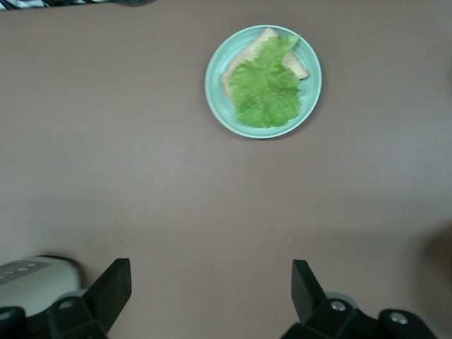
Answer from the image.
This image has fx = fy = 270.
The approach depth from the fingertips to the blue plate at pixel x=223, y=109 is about 0.343 m.
